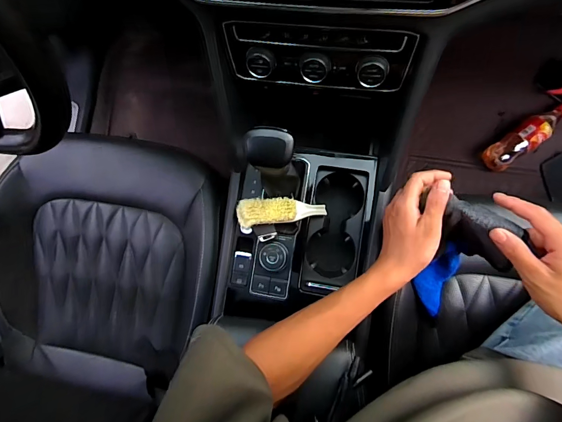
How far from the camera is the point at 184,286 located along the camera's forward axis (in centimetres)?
69.3

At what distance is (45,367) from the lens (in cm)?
72.8

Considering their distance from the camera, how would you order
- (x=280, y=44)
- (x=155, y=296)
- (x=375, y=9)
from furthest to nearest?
(x=155, y=296) → (x=280, y=44) → (x=375, y=9)

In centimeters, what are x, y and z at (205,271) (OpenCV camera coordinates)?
(-13.4, 10.7, 62.5)

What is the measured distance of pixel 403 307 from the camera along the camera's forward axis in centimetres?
57.9

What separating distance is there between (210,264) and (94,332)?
32.3 centimetres

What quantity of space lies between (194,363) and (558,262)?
366 mm

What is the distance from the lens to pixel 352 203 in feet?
2.23

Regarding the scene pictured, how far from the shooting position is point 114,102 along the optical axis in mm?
1089

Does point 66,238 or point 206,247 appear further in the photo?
point 66,238

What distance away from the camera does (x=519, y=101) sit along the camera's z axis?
0.90 meters

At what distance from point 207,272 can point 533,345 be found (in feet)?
1.70

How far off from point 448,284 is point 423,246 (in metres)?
0.24

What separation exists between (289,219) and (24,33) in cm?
38.0

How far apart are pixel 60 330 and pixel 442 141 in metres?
1.00

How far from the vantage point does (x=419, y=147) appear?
92.3cm

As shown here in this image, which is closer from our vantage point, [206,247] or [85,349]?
[206,247]

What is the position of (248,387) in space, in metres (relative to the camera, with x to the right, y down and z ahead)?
(-0.032, 0.175, 0.350)

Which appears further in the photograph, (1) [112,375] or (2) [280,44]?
(1) [112,375]

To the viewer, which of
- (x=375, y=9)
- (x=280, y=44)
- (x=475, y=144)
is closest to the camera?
(x=375, y=9)

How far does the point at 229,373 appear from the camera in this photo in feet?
1.09

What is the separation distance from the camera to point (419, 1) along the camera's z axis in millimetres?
348

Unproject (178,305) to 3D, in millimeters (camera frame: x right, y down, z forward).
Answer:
(-203, 186, 696)
